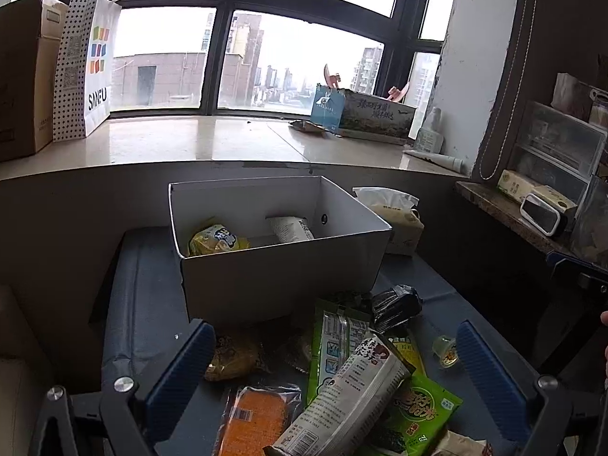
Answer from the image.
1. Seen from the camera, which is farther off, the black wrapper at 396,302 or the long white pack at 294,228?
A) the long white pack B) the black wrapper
A
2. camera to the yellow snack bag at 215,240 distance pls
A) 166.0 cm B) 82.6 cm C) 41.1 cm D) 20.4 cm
C
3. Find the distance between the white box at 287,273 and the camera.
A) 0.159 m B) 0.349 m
B
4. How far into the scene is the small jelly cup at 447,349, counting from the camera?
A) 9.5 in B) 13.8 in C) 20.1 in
B
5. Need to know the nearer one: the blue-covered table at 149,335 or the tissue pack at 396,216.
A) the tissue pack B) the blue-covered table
B
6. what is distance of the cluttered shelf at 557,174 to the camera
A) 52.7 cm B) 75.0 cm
B
